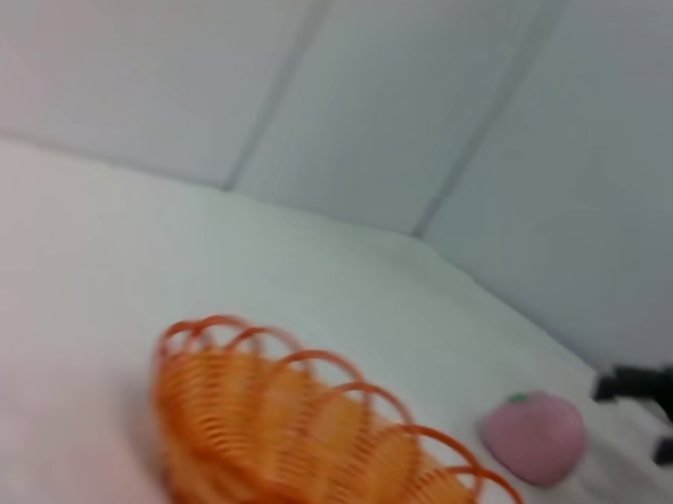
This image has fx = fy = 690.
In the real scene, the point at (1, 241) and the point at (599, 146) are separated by 0.705m, point to point.
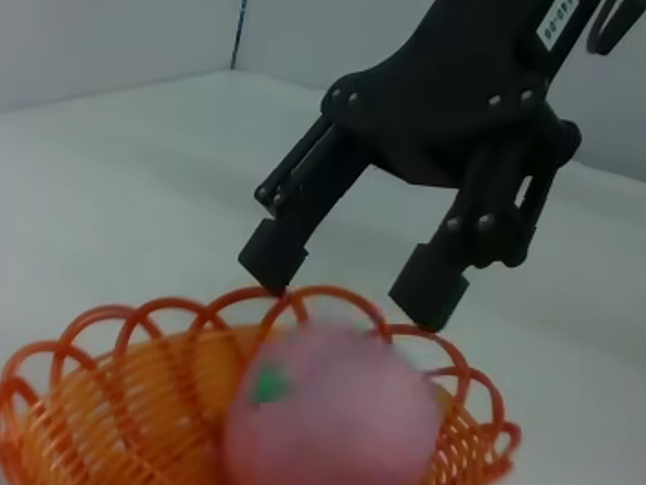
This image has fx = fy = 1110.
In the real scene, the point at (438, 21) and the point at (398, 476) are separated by 0.123m, point to point.
